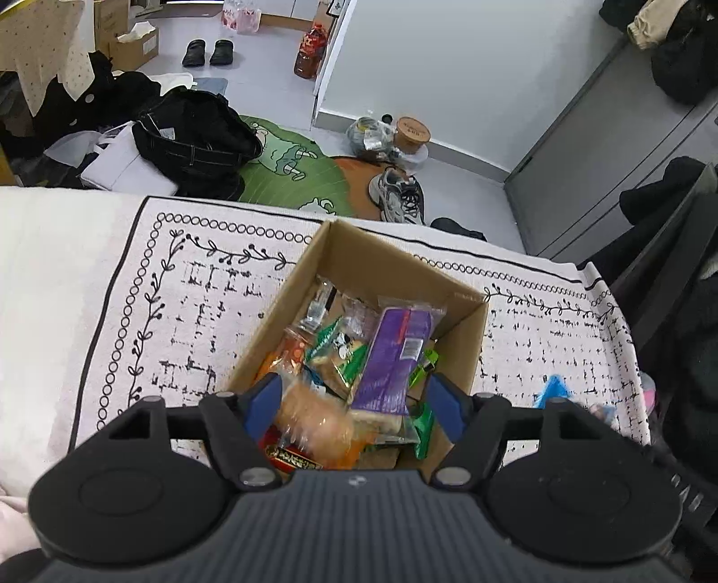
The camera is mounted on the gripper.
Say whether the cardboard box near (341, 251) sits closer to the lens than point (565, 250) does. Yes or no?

yes

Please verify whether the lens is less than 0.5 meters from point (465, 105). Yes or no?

no

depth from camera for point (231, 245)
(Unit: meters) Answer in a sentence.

The camera is separated from point (231, 245) by 0.332 meters.

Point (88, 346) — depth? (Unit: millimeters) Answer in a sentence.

In camera coordinates, point (88, 346) has a depth of 239 millimeters.

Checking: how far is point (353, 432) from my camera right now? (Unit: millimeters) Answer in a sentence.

The range from the camera to point (353, 432) is 213 millimeters.

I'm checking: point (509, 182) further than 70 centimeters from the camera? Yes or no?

yes

